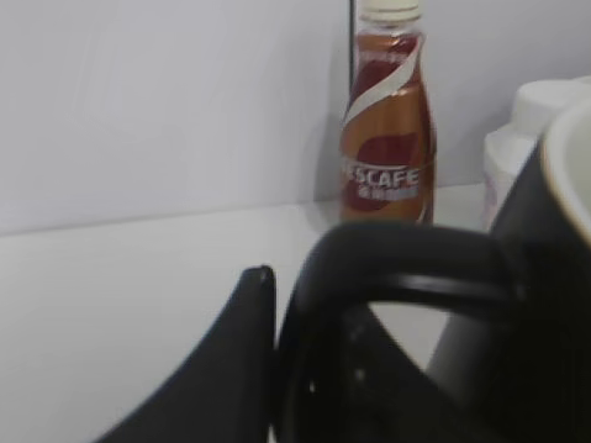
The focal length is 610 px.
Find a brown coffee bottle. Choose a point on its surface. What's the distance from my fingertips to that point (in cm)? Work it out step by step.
Where the fingertips would meet: pixel (294, 328), depth ≈ 12.0 cm
Brown coffee bottle: pixel (388, 140), depth ≈ 32.9 cm
Ahead = object depth - fingertip depth = 32.9 - 12.0 = 20.9 cm
Right of the fingertips ≈ 5.6 cm
Down from the fingertips ≈ -4.0 cm
Straight-line distance = sqrt(ahead^2 + right^2 + down^2) = sqrt(20.9^2 + 5.6^2 + (-4.0)^2) = 22.0 cm
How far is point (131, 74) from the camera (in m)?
0.381
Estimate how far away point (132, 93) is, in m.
0.385
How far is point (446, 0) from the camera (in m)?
0.397
